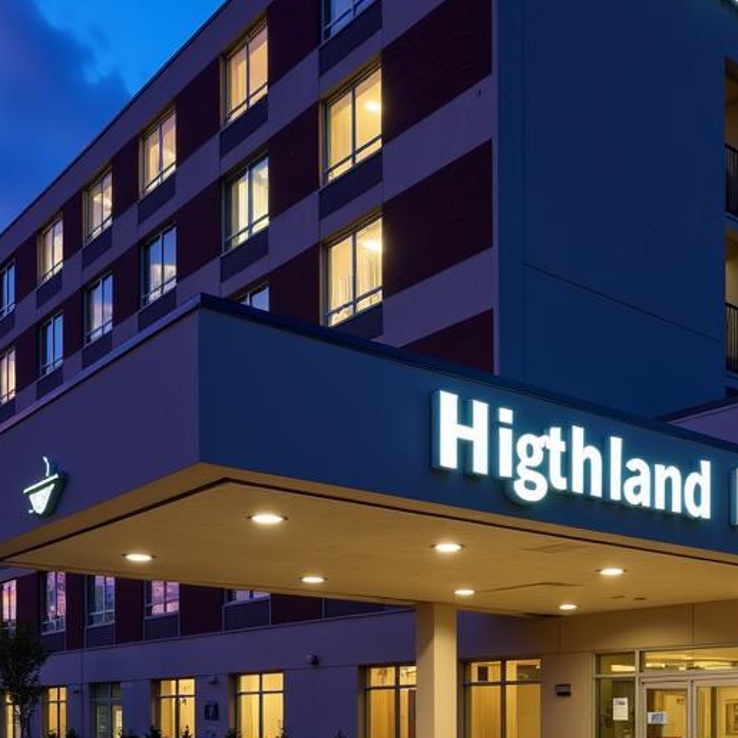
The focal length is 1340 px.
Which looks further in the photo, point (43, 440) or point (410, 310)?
point (410, 310)

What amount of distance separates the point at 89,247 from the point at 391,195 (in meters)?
19.0

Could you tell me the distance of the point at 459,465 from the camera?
1269 centimetres

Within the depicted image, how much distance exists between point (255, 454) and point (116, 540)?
490 centimetres

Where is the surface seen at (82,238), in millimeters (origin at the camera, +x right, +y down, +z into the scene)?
(-9450, -4321, 44589)

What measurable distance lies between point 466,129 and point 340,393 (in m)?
14.0

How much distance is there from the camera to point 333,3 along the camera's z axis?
100 ft

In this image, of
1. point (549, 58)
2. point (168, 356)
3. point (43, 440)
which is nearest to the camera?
point (168, 356)

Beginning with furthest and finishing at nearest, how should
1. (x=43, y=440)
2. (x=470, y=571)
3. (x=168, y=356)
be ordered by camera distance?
(x=470, y=571), (x=43, y=440), (x=168, y=356)

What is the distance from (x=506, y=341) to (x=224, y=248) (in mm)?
12911

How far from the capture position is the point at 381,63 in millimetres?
27970

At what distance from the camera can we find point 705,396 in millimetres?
27722

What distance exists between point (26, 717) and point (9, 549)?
26798mm

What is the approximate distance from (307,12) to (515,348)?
11444 millimetres

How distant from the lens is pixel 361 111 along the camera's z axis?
29072 mm

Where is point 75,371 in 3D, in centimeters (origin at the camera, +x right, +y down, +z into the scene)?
(-942, 8, 4347)

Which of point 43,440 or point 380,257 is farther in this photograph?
point 380,257

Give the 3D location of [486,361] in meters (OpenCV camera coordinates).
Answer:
(2.12, -0.13, 24.01)

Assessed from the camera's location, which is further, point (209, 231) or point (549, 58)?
point (209, 231)

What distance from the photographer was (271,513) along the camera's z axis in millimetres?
13582

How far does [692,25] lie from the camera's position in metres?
28.5

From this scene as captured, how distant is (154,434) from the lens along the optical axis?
38.5 feet

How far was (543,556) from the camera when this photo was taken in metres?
16.6
